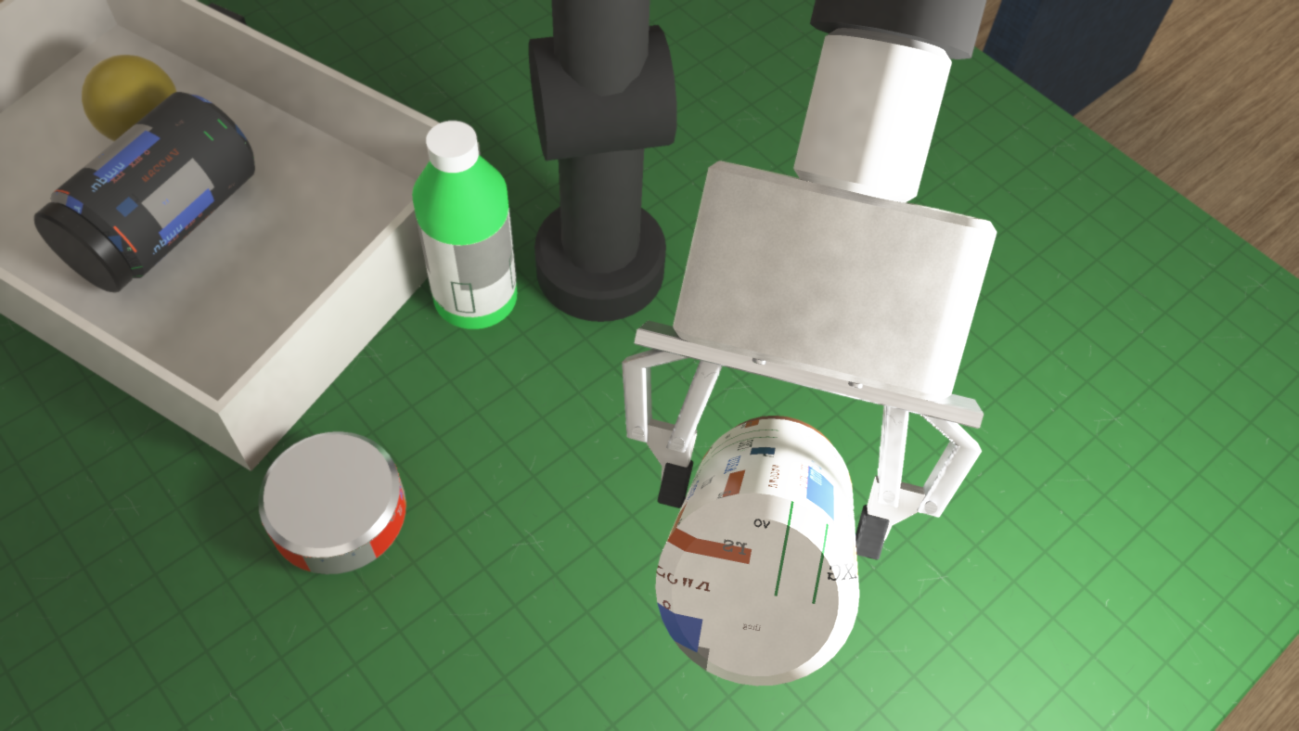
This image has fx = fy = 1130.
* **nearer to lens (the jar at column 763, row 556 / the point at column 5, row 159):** jar at column 763, row 556
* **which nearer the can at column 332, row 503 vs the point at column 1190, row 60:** can at column 332, row 503
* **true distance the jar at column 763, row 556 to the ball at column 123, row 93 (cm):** 67.9
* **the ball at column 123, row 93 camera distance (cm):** 82.0
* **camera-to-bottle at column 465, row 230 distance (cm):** 70.5
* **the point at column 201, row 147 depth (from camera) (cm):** 78.4
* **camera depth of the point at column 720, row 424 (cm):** 76.3
